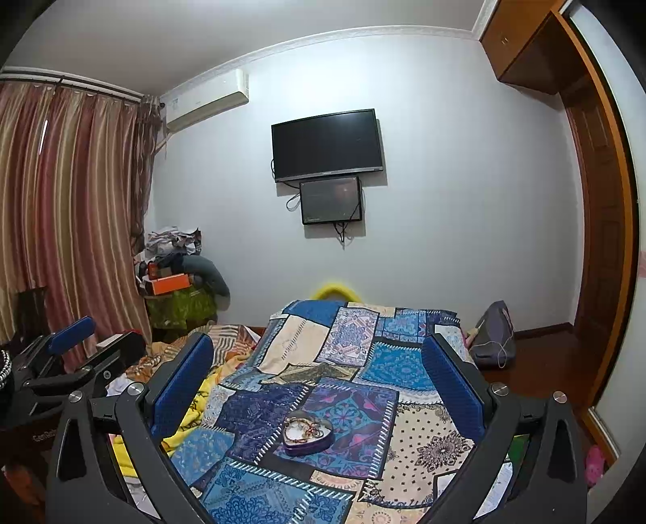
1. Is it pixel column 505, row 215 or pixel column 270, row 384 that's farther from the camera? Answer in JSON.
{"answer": "pixel column 505, row 215"}
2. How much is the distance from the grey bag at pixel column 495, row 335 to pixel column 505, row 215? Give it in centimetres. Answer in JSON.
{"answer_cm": 82}
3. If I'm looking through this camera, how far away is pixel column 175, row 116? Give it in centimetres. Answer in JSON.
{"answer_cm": 170}
